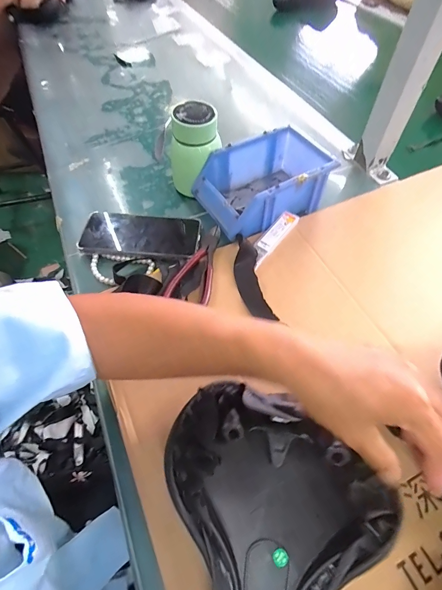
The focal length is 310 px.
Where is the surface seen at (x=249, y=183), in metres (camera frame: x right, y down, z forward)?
(0.047, -0.188, 0.525)

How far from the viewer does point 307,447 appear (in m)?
0.26

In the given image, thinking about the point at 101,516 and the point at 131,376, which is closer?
the point at 131,376

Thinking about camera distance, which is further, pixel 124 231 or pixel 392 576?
pixel 124 231

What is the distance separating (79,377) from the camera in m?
0.23

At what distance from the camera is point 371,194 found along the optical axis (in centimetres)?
48.4

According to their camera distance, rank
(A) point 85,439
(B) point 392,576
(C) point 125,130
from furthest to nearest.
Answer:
(A) point 85,439
(C) point 125,130
(B) point 392,576

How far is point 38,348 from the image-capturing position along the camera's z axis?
19.7 cm

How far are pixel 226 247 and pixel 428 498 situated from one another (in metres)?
0.34

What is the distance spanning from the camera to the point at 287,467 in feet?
0.83

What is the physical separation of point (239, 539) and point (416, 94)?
578 mm

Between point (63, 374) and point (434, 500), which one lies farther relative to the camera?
point (434, 500)

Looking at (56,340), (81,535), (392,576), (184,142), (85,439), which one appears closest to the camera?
(56,340)

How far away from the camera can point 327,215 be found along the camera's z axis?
1.508ft

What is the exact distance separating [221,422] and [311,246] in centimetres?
28.7

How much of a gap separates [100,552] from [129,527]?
0.10m

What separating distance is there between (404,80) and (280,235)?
0.27 m

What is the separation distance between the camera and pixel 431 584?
24.1cm

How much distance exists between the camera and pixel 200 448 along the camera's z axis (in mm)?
235

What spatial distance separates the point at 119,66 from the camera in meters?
0.84

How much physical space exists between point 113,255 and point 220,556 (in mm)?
351

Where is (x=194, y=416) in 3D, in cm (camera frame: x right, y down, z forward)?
(-2.2, 9.9, 25.5)

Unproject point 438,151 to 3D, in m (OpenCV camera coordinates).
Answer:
(0.428, -0.283, 0.614)
